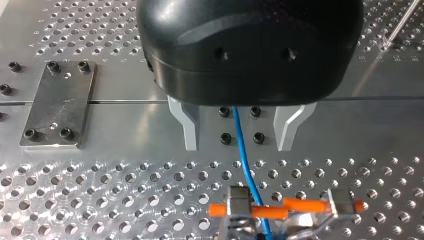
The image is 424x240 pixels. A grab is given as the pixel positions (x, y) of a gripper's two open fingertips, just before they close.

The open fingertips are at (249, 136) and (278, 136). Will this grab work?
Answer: No

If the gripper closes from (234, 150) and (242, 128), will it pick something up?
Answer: No

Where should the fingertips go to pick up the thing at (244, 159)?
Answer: [[224, 153], [256, 153]]

